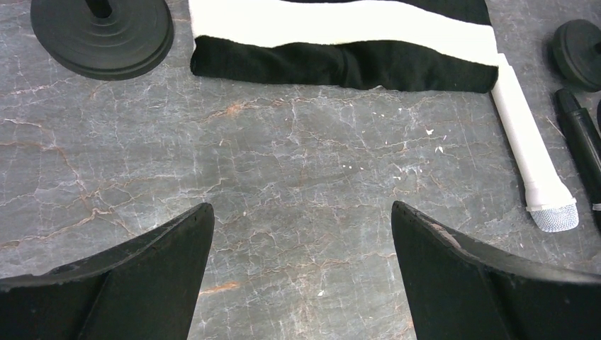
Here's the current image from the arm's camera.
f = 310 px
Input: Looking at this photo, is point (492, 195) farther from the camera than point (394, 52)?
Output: Yes
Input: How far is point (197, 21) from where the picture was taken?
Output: About 27.6 cm.
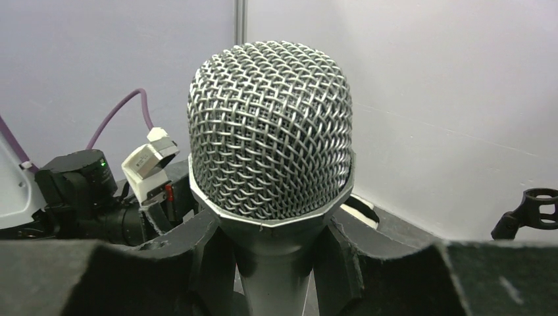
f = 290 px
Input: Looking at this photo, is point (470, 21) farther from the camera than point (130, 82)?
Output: No
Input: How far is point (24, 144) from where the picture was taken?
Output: About 63.7 cm.
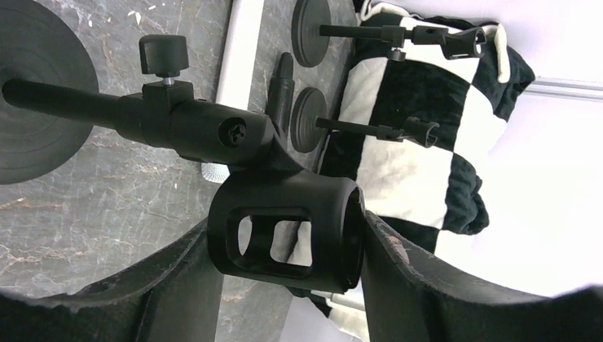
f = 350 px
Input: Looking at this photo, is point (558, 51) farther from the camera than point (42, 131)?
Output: Yes
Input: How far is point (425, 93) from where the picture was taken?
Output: About 62.7 cm.
